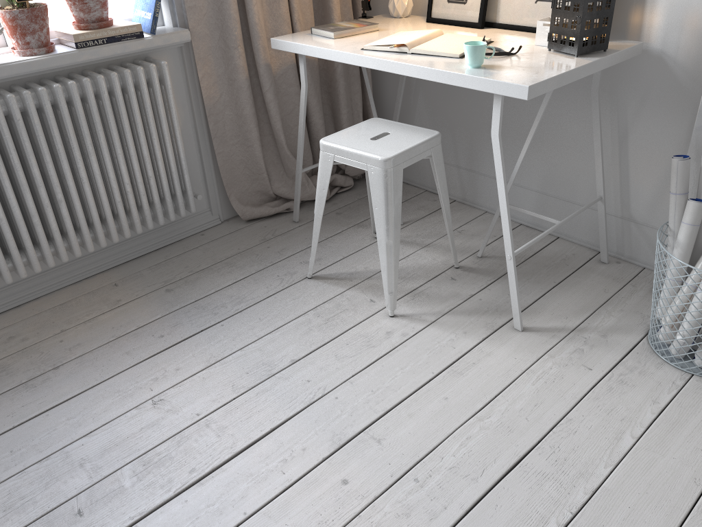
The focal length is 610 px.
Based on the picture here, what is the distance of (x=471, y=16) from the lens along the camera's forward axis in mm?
2215

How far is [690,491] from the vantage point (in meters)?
1.40

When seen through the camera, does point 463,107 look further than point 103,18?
Yes

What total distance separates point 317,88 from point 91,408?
1.57 meters

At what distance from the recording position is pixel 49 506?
1444 millimetres

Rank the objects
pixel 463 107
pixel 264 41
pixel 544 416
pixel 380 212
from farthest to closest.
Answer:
1. pixel 463 107
2. pixel 264 41
3. pixel 380 212
4. pixel 544 416

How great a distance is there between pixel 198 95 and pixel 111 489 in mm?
1528

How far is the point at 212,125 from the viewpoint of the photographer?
2.44 m

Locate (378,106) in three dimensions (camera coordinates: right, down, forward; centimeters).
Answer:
(13, -74, 293)

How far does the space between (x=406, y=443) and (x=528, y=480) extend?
1.01 feet

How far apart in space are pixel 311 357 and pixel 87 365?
70 cm

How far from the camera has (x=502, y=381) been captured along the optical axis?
174 cm

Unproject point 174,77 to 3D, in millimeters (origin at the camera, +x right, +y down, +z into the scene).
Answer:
(-679, -708, 2338)

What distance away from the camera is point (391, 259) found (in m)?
1.96

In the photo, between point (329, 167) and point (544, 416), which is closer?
point (544, 416)

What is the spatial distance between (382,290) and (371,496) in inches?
34.2

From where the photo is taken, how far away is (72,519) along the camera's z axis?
1.41m

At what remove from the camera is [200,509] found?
1.42 metres

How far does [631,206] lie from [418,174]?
1017 mm

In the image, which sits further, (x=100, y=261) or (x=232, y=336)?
(x=100, y=261)

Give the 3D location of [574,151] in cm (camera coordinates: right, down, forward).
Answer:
(83, -41, 226)

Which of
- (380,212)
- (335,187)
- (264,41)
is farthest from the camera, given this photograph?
(335,187)

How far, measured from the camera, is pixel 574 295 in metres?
2.09
